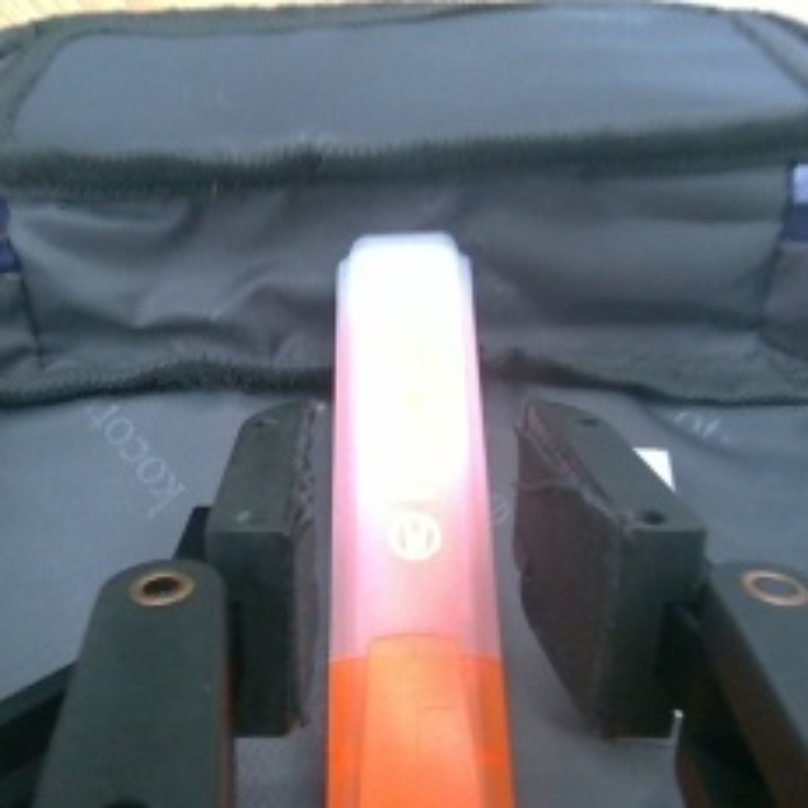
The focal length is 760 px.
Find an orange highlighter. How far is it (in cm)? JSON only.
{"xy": [417, 704], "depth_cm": 8.0}
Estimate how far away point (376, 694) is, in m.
0.08
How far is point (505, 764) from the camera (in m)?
0.08
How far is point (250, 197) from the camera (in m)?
0.15
